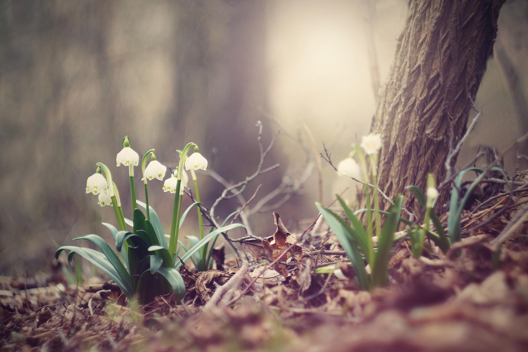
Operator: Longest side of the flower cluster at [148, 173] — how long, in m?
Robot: 0.114 m
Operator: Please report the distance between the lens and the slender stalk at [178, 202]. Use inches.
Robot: 13.1 in
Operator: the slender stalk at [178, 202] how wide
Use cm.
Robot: 0.5 cm
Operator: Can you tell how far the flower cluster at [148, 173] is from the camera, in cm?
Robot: 31.2 cm
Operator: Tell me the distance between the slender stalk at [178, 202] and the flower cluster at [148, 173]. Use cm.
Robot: 4.2 cm
